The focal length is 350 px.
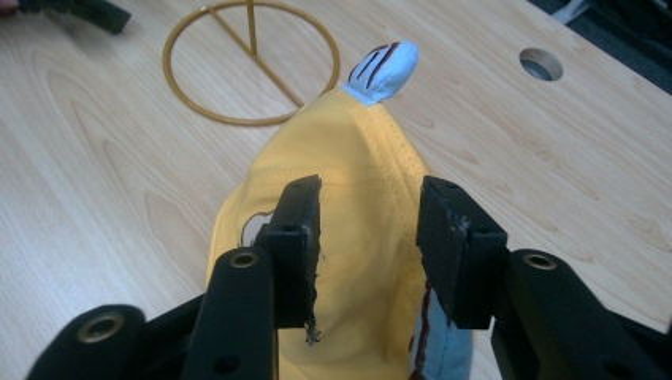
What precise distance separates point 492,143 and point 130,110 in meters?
0.32

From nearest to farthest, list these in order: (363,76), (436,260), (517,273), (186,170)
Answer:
(517,273) < (436,260) < (363,76) < (186,170)

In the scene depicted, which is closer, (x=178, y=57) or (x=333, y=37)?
(x=178, y=57)

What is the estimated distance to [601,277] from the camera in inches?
10.63

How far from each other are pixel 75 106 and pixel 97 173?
0.07 meters

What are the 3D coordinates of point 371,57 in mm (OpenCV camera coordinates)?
(17, -63, 165)

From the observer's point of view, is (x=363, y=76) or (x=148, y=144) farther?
(x=148, y=144)

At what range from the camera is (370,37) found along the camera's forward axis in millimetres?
356

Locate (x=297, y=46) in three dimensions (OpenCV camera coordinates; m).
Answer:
(-0.037, -0.140, 0.337)

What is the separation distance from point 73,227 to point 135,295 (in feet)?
0.22

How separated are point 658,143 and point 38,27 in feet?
1.96

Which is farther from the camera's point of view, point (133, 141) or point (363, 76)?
point (133, 141)

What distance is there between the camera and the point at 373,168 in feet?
0.43

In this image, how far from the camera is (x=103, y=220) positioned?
23.9 cm

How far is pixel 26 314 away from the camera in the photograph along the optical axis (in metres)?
0.21

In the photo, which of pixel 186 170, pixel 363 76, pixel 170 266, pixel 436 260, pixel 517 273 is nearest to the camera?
pixel 517 273

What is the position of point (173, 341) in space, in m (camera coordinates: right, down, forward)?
(-0.030, 0.028, 0.063)

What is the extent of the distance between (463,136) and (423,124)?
38 mm

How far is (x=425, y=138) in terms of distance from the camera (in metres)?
0.31

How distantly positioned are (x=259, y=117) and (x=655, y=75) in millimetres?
1712

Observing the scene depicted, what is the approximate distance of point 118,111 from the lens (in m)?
0.28

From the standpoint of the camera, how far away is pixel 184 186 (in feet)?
0.85

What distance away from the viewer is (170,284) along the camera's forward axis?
0.743ft
